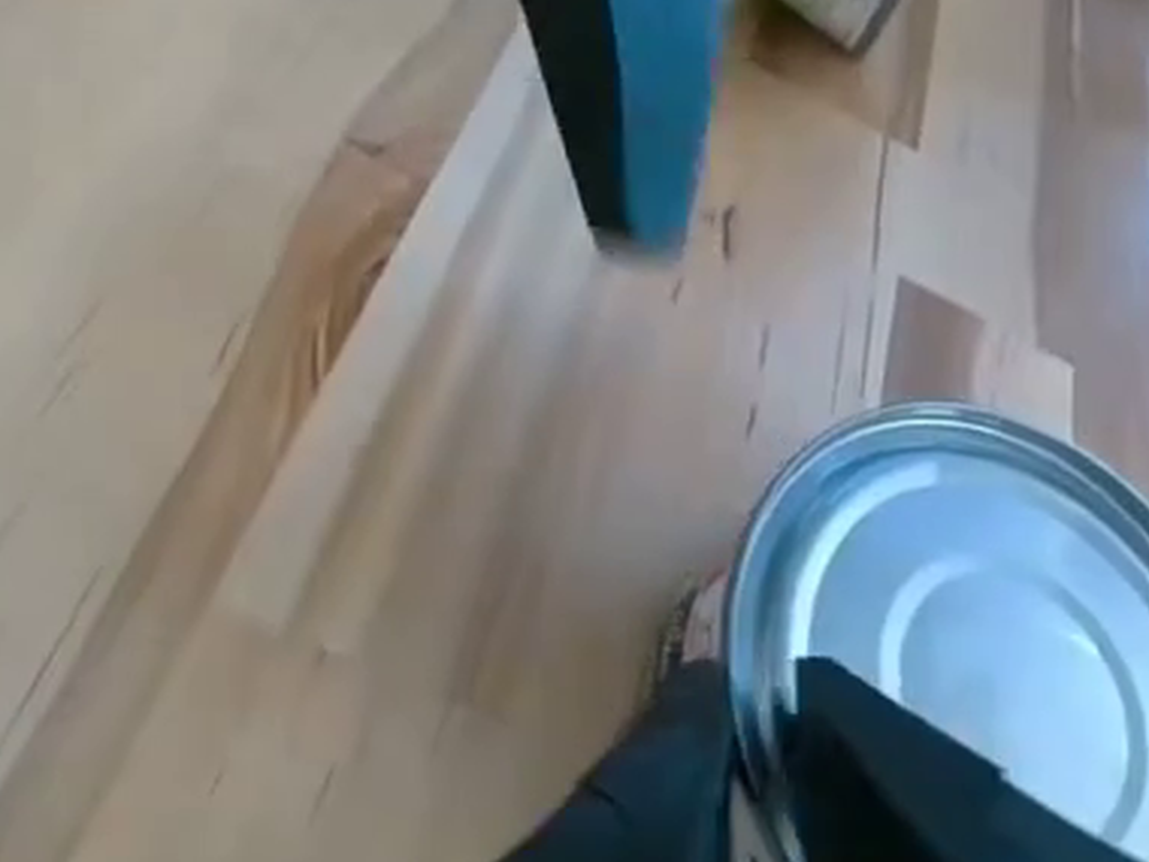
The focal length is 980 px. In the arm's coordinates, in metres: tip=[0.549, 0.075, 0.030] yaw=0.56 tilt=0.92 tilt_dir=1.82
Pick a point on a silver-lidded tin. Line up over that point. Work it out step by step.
Silver-lidded tin: at (960, 564)
Going straight down, the gripper lands at: (667, 770)
Offset right in the picture ≈ 0.025 m
Offset up in the picture ≈ 0.020 m
Picture right, in the arm's axes = (cos(yaw), sin(yaw)) = (cos(0.56), sin(0.56)) = (0.847, 0.531)
Picture up, in the arm's axes = (-sin(yaw), cos(yaw)) = (-0.531, 0.847)
Move = offset right × picture right + offset up × picture up = 0.025 × (0.847, 0.531) + 0.020 × (-0.531, 0.847) = (0.011, 0.030) m
Goal = tip + move = (0.549, 0.075) + (0.011, 0.030) = (0.560, 0.105) m
Distance to move = √(0.011² + 0.030²) = 0.032 m
Lined up before moving (within 0.02 m)? 0.032 ≥ 0.02, so no
